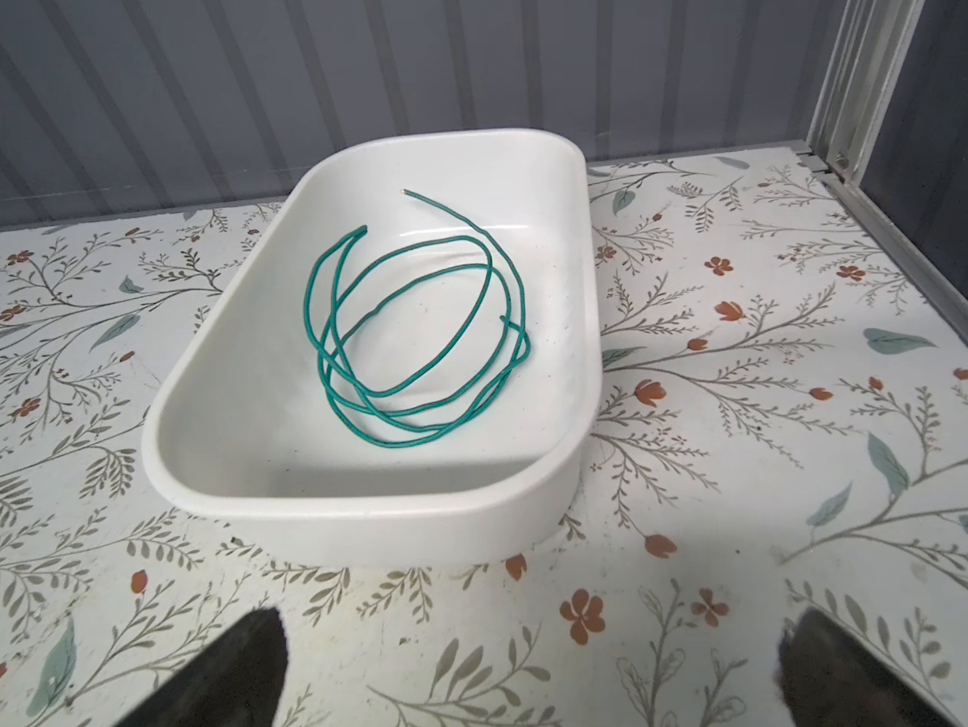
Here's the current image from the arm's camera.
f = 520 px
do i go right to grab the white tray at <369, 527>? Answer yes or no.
no
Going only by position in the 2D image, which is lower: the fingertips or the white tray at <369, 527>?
the fingertips
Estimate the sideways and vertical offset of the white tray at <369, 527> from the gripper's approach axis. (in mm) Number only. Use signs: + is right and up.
[-49, -30]
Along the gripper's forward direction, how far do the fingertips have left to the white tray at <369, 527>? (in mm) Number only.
56
